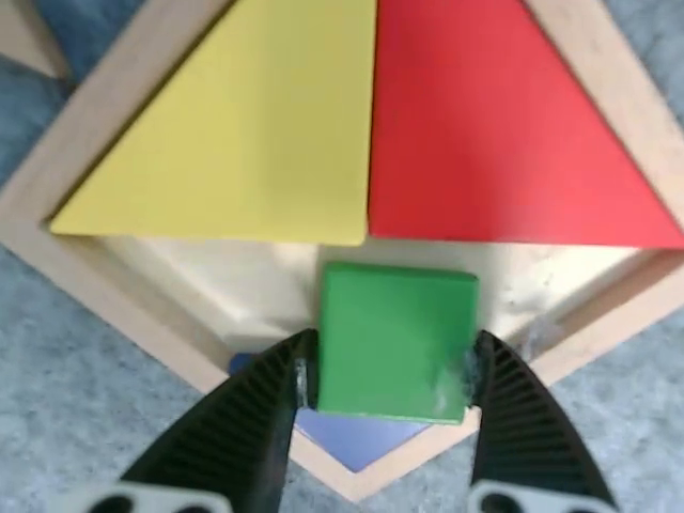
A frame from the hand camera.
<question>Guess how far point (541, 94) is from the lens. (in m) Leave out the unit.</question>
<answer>0.088</answer>
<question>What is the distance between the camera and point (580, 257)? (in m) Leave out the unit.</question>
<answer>0.110</answer>
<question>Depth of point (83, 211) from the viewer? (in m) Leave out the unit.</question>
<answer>0.100</answer>
